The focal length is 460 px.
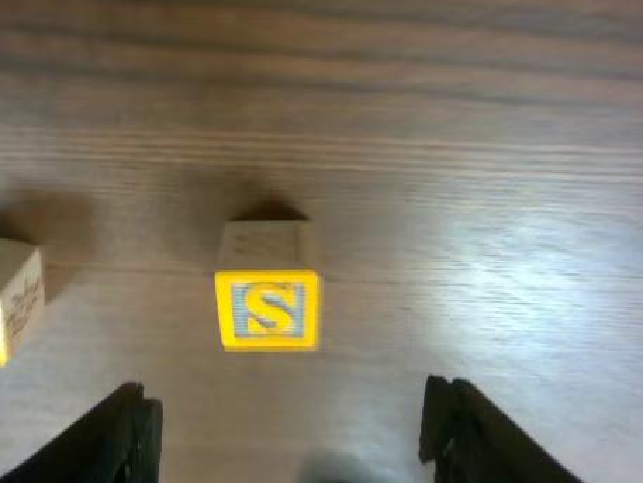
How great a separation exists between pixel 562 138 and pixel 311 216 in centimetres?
8.1

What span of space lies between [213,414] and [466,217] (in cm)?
13.9

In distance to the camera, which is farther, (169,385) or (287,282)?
(169,385)

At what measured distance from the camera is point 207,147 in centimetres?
14.0

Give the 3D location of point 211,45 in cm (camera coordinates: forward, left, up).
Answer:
(12.5, 3.1, 5.5)

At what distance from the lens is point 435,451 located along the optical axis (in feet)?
0.29

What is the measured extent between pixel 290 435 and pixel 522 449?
0.17 meters

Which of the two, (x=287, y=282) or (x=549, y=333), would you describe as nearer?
(x=287, y=282)

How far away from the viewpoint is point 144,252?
0.519 ft

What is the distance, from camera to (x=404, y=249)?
16.6 cm

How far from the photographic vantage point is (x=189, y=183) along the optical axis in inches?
5.75

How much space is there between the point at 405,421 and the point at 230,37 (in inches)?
7.03

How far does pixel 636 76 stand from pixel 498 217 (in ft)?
0.17

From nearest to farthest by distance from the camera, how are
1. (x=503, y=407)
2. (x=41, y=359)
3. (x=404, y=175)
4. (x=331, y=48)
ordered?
(x=331, y=48) → (x=404, y=175) → (x=41, y=359) → (x=503, y=407)

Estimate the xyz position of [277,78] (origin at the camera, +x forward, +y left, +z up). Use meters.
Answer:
(0.132, 0.013, 0.047)

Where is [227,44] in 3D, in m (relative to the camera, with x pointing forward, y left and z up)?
(0.126, 0.027, 0.055)

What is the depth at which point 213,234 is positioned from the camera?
157 mm

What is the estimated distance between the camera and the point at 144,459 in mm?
82

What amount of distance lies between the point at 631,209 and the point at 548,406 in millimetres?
98

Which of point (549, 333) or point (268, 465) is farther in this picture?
point (268, 465)

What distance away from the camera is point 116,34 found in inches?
4.77

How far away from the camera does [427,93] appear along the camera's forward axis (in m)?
0.14

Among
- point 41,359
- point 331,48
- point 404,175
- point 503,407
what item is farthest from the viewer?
point 503,407
